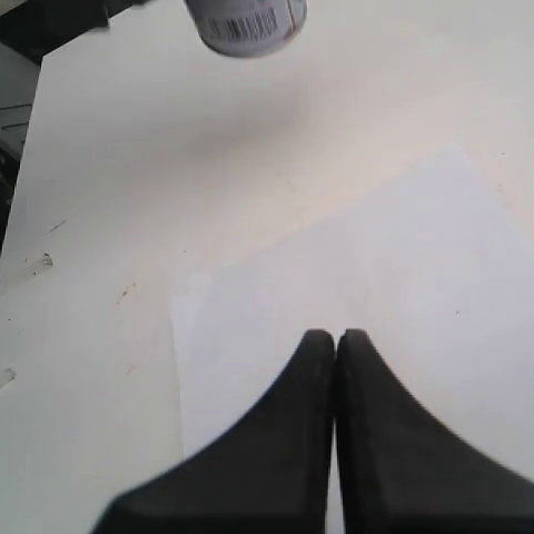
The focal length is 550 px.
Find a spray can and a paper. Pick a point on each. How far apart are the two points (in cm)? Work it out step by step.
Spray can: at (240, 28), depth ≈ 33.2 cm
Paper: at (425, 266), depth ≈ 31.7 cm
Difference across the image ≈ 17.9 cm
Depth difference = 33.2 - 31.7 = 1.5 cm
Total distance = √(difference across the image² + depth difference²) = √(17.9² + 1.5²) = 18.0 cm
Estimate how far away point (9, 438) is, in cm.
37.6
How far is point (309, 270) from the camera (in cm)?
35.0
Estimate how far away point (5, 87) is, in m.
1.635
